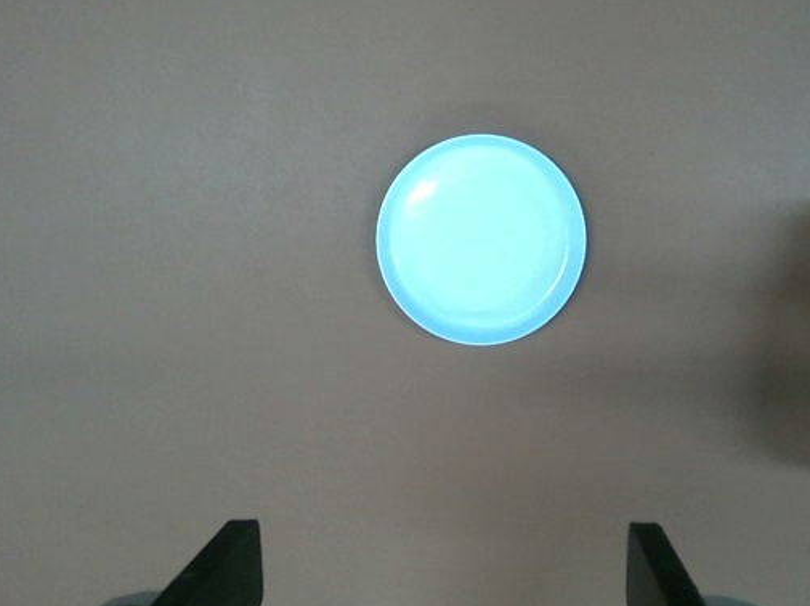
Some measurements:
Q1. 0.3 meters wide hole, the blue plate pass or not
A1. yep

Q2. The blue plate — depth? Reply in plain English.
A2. 0.565 meters.

